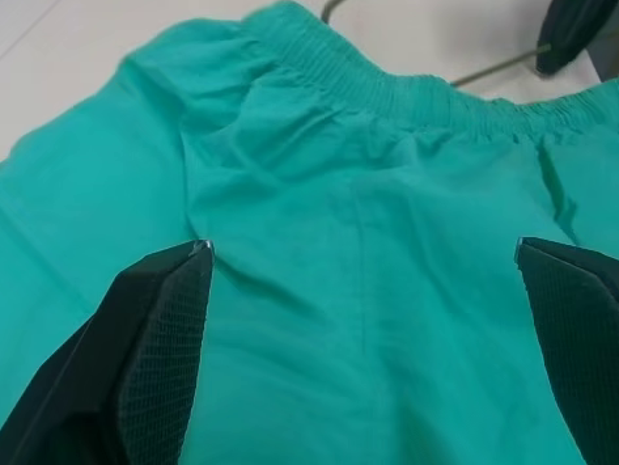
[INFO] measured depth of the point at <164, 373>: 8 centimetres.
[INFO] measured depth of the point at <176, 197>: 22 centimetres.
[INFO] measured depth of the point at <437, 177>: 22 centimetres.
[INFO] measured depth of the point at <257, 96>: 25 centimetres.
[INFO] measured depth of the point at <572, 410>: 8 centimetres.
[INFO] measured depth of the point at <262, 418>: 16 centimetres.
